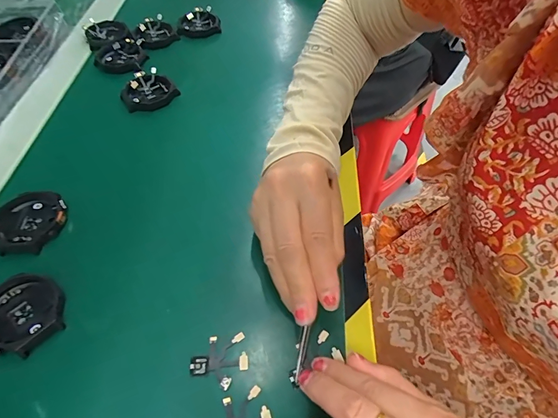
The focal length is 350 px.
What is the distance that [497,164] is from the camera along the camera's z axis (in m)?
0.209

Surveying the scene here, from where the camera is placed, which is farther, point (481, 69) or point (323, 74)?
point (323, 74)

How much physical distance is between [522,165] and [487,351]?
0.569ft

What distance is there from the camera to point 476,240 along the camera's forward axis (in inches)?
9.29

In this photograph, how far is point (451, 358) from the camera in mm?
308

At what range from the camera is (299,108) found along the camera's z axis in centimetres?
29.4

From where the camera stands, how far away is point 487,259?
0.226 meters

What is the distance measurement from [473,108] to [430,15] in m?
0.095

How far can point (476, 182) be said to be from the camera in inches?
8.54

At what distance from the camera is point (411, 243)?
38.9 cm

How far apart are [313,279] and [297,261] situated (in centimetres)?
1.4

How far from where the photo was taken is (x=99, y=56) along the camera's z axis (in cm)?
39.5

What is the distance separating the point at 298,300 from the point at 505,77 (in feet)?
0.585

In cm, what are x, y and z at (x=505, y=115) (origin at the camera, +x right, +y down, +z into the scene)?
(12.6, -5.2, 19.5)

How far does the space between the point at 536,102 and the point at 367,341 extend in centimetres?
17.2

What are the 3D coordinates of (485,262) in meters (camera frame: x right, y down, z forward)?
(0.135, 0.035, 0.229)

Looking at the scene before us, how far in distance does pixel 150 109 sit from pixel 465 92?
285 millimetres

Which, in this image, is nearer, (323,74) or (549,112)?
(549,112)

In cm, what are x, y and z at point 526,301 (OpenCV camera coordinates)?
(14.4, 5.4, 20.4)

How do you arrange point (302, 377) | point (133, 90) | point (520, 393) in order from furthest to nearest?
1. point (133, 90)
2. point (520, 393)
3. point (302, 377)

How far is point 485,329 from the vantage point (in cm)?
29.7

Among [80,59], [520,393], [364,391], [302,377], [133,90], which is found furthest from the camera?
[80,59]

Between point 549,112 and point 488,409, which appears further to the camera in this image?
point 488,409
